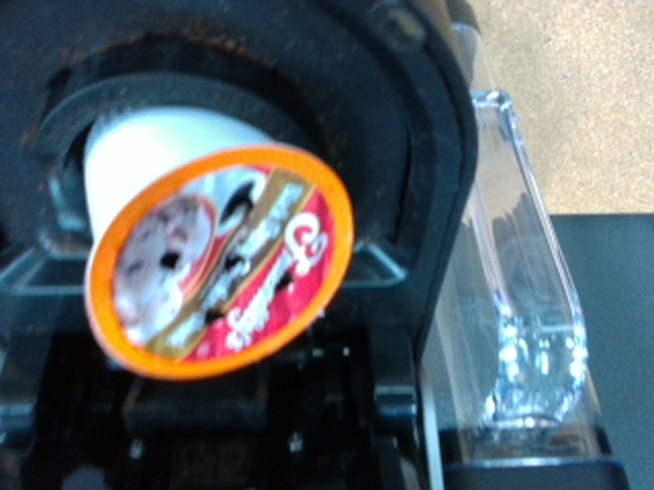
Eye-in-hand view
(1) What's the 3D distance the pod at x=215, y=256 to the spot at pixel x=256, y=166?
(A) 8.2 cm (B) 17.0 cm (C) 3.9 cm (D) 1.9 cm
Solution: (D)
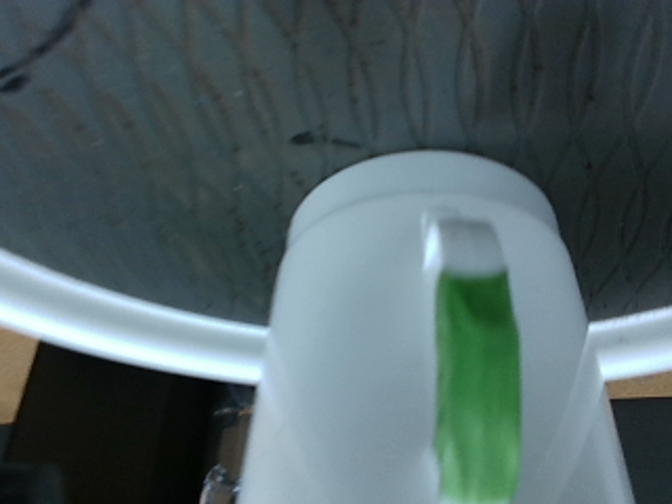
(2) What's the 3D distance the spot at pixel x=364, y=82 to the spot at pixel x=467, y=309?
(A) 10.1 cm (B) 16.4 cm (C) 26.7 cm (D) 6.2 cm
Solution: (D)
